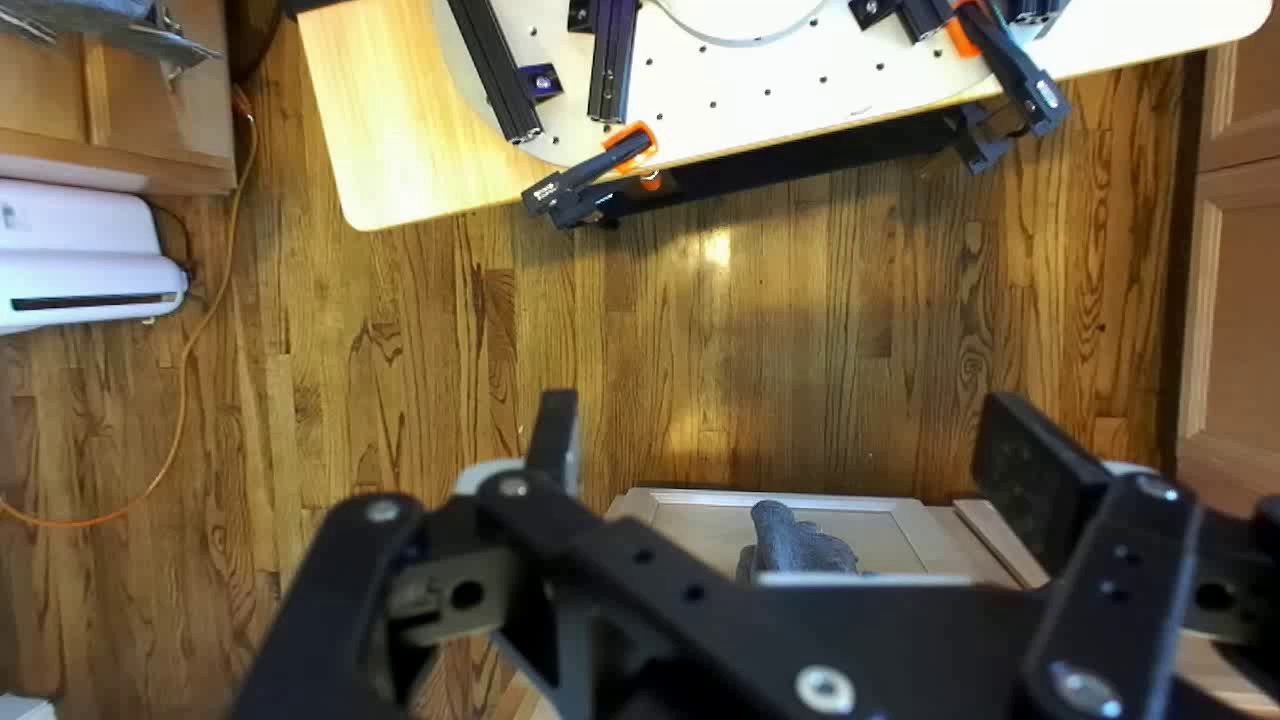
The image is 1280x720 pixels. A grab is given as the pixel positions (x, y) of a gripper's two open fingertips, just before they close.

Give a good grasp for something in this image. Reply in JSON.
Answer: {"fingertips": [[583, 149], [608, 193]]}

